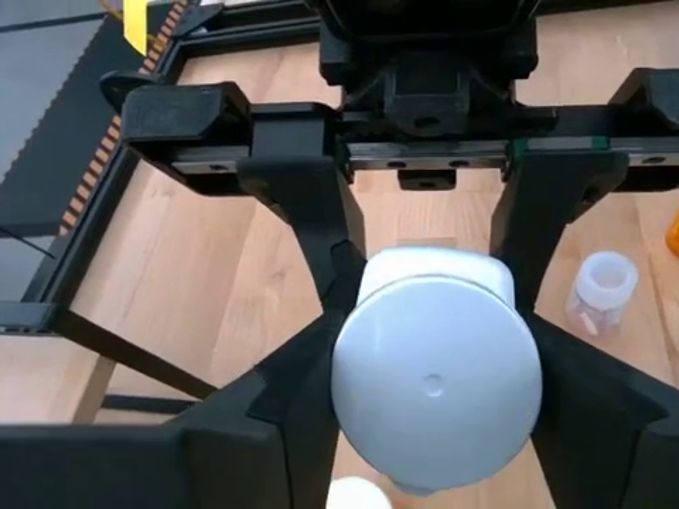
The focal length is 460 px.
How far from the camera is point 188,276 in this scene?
0.42 m

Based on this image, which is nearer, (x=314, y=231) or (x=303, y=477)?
(x=303, y=477)

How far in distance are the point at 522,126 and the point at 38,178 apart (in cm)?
231.8

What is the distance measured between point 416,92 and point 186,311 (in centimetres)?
33.2

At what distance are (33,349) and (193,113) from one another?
164 mm

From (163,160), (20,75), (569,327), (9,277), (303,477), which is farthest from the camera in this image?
(20,75)

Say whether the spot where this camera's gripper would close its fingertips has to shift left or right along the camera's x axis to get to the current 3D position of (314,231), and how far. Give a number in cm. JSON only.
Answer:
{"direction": "left", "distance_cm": 2.8}

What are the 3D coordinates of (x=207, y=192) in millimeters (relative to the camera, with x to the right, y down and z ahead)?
(-50, -24, 181)

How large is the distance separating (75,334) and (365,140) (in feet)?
0.49

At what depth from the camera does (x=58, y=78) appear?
2.47 m

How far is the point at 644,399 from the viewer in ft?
0.20

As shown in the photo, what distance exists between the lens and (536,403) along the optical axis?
0.08 meters

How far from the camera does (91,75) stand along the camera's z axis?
2.37 m

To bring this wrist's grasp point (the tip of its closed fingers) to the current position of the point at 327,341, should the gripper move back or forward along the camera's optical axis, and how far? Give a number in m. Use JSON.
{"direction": "back", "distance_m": 0.018}

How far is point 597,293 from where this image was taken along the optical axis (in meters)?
0.26

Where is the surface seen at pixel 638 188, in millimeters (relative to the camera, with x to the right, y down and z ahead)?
(109, -24, 156)

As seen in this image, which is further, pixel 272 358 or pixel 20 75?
pixel 20 75

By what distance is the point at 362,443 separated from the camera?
8.6 cm

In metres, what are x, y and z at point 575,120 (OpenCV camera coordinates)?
(0.070, -0.040, 0.129)

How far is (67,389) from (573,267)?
316 millimetres

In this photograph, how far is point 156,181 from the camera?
1.648 ft

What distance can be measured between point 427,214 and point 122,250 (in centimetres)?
29.5

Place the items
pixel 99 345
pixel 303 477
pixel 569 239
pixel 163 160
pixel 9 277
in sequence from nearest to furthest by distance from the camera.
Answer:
pixel 303 477
pixel 163 160
pixel 99 345
pixel 569 239
pixel 9 277

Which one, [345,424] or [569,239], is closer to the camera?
[345,424]

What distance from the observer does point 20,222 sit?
1914 mm

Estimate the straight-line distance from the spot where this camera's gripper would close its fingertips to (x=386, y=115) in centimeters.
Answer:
6.3

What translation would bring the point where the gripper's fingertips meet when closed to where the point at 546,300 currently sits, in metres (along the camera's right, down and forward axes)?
(0.128, 0.013, 0.209)
